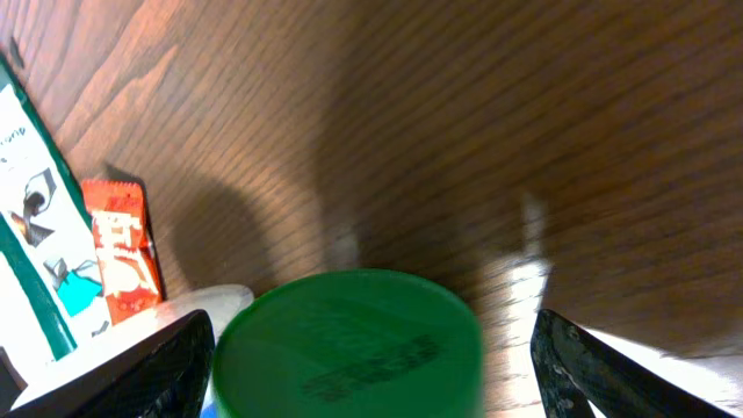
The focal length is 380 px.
- Relative to the hand, does the teal packet at (50, 261) fall on the left or right?
- Easy: left.
- How far forward must the end effector still travel before its fingertips draw level with the red sachet at (114, 197)?
- The red sachet at (114, 197) is 9.7 cm ahead.
- In order to align with the red sachet at (114, 197), should the arm translate left or right?
- Left, as far as I can tell.
- Tell me the distance from the viewpoint to the teal packet at (50, 261).
- Roughly 22.6 cm.
